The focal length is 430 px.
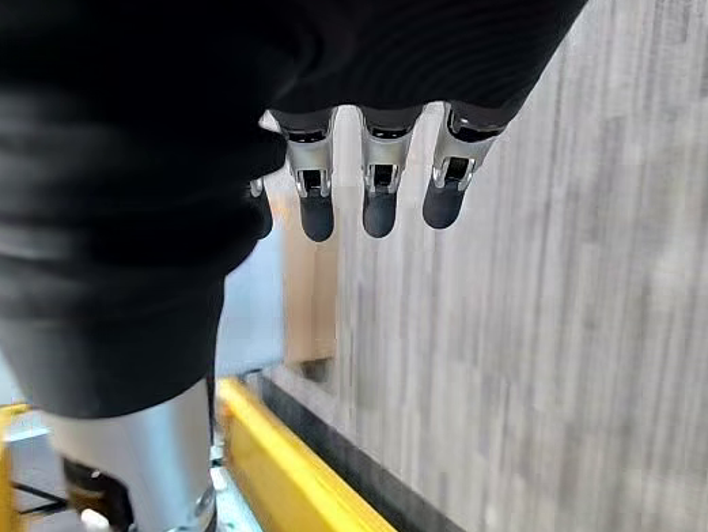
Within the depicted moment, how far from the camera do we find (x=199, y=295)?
0.195ft

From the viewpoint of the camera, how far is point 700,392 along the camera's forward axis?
430mm

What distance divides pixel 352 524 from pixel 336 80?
0.70 m

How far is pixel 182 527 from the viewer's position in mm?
74

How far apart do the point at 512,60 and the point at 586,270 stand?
0.51m

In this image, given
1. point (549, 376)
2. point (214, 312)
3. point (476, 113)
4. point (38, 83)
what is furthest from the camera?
point (549, 376)

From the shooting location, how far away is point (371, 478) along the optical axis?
885 millimetres

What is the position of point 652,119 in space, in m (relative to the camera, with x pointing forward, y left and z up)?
(0.452, -0.309, 0.151)

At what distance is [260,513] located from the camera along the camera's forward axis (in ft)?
3.30

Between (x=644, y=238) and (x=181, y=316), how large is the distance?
53.0 centimetres

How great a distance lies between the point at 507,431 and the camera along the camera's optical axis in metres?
0.62

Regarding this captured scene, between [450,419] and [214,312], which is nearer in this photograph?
[214,312]

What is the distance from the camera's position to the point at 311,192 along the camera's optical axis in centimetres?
17.2

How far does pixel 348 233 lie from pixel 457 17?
82.1 centimetres

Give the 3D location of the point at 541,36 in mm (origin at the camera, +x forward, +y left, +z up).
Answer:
(71, -30, 37)

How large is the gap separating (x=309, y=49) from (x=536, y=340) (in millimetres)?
588

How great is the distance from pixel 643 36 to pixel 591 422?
1.426 ft

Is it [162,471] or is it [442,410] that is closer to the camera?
[162,471]

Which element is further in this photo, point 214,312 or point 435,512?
point 435,512

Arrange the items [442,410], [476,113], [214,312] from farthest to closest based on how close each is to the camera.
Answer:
[442,410]
[476,113]
[214,312]

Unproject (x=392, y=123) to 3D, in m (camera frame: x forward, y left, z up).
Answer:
(0.128, -0.011, 0.041)

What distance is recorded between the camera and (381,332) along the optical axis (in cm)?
83.1

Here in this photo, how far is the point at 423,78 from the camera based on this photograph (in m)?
0.08
